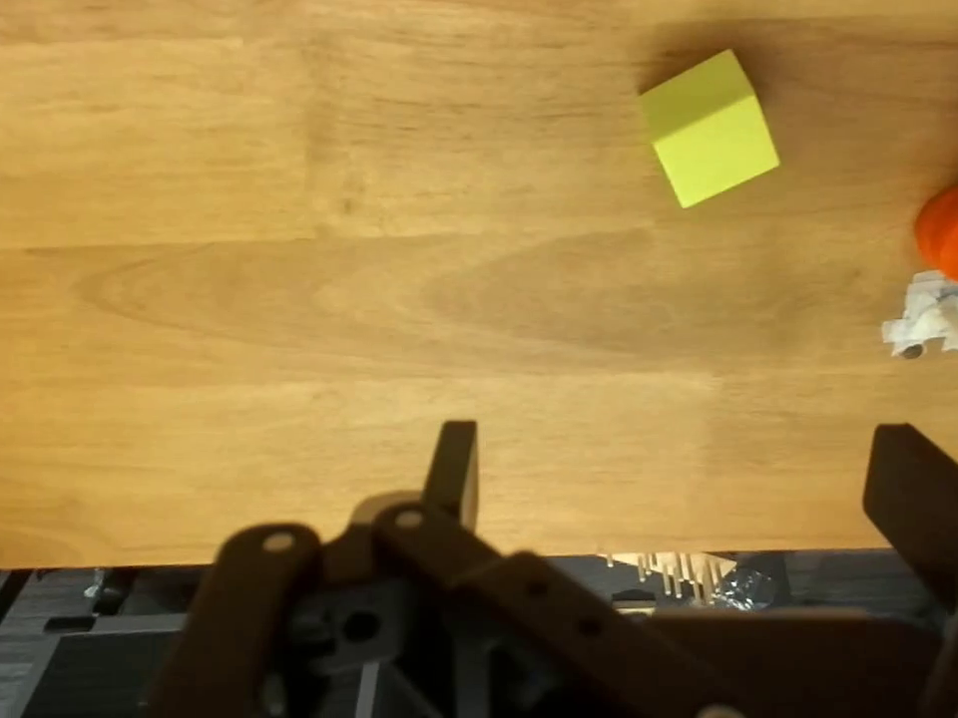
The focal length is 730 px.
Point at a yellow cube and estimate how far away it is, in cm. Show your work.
Pixel: (711, 136)
Edge pixels: (683, 73), (734, 184)
Apparent size = sqrt((734 - 683)**2 + (184 - 73)**2) = 122 px
Actual size ~ 4.0 cm
Distance from the camera = focal length * actual size / apparent size = 730 * 4.0 / 122 = 23.9 cm
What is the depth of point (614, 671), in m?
0.076
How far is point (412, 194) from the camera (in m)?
0.273
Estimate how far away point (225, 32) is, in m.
0.234
